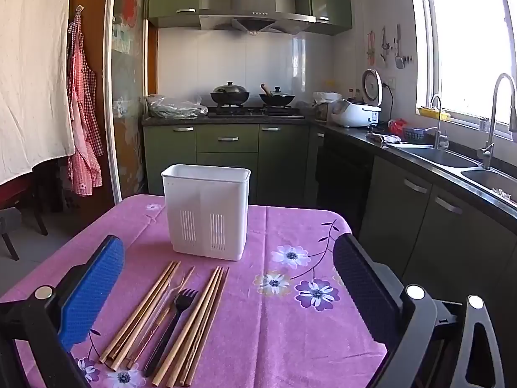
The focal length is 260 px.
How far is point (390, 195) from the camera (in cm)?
91.1
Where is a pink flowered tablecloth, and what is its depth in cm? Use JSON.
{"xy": [290, 352], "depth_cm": 25.0}
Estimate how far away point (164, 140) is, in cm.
188.0
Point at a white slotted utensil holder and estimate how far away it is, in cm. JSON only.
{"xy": [207, 214], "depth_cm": 41.6}
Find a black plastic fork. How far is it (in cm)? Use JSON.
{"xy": [184, 299], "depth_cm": 33.7}
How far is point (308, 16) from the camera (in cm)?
169.2
